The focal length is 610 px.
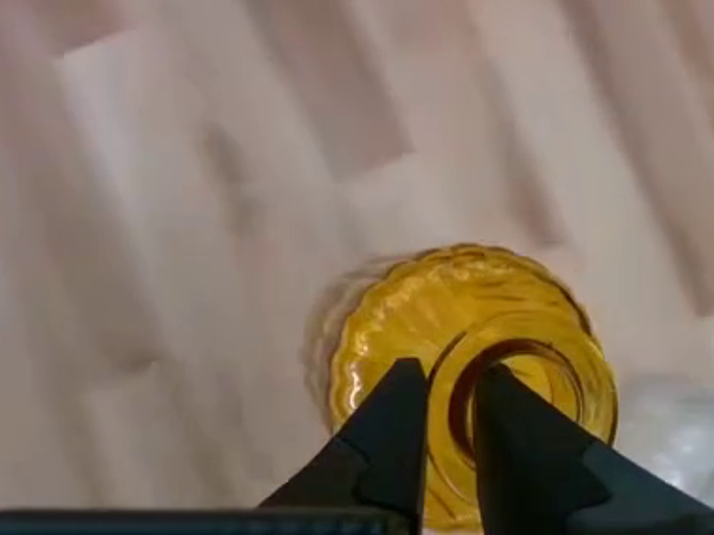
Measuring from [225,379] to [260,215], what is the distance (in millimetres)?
74

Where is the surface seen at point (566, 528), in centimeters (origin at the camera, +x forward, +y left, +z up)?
(6.0, -2.1, -2.7)

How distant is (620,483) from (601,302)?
8.77 inches

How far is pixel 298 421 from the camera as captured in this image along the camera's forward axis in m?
0.27

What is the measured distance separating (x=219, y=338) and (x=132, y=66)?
0.13 m

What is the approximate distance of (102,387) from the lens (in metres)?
0.27

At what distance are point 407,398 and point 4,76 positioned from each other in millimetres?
280

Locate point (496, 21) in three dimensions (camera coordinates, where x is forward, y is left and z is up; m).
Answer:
(0.282, -0.065, 0.114)

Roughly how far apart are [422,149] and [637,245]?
10.7 cm

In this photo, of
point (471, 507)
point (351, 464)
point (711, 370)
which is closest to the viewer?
point (351, 464)

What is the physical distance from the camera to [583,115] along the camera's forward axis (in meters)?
0.28

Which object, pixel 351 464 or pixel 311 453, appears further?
pixel 311 453

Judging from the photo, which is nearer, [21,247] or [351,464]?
[351,464]

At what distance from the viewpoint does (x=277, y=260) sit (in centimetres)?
27.5

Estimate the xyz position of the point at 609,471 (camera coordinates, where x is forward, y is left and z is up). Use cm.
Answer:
(6.4, -2.8, -2.2)

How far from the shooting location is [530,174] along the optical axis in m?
0.28

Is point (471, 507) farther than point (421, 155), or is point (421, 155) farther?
point (421, 155)

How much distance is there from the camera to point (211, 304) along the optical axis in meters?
0.27

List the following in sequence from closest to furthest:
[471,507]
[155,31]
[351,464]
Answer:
[351,464], [471,507], [155,31]

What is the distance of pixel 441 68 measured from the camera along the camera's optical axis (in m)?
0.28

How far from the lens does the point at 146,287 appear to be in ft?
0.91

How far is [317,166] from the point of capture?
0.913ft

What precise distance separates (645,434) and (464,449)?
0.20m
